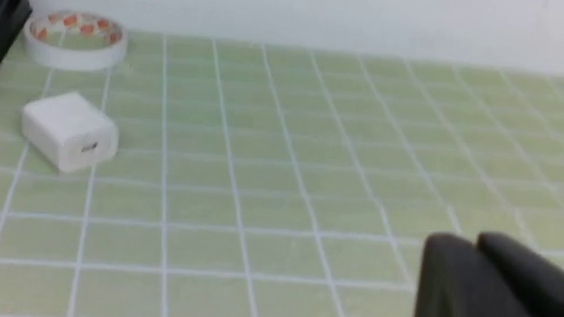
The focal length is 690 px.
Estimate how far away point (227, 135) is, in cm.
51.7
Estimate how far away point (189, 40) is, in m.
0.658
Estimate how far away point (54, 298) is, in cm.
35.9
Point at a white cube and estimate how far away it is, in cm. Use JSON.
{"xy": [64, 126], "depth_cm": 44.9}
